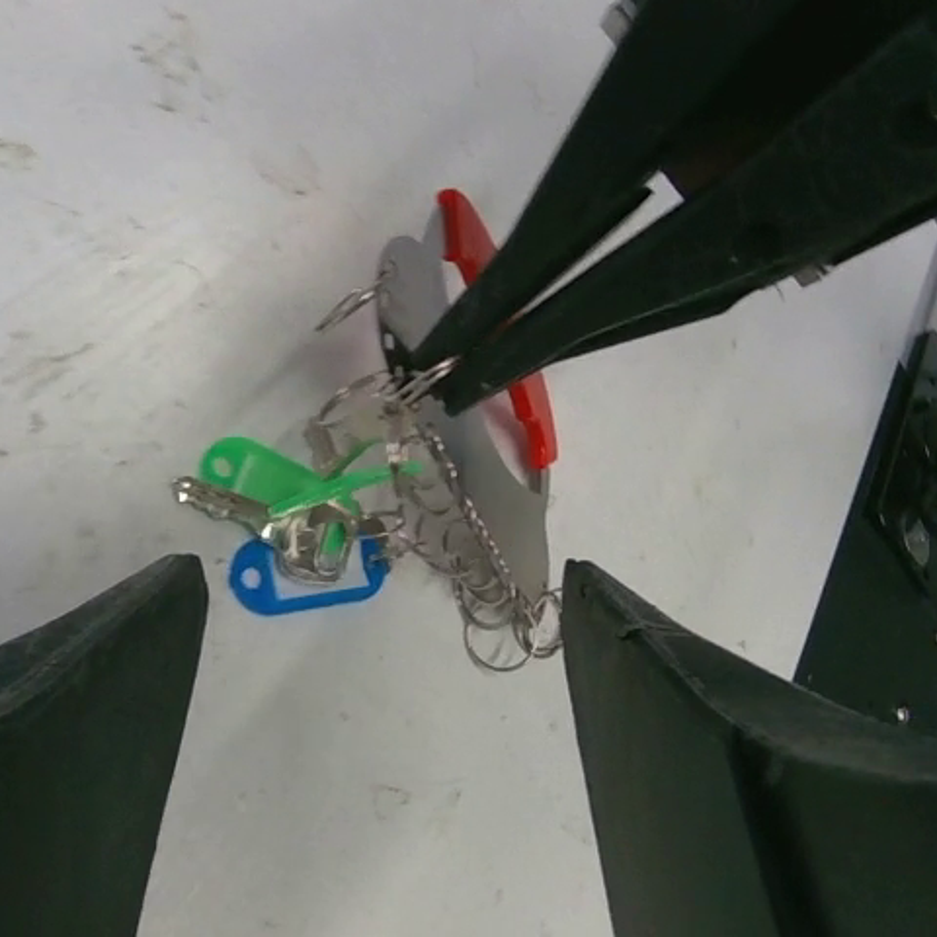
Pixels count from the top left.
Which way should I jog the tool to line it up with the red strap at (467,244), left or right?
Right.
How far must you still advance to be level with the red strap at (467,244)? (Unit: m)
About 0.176 meters.
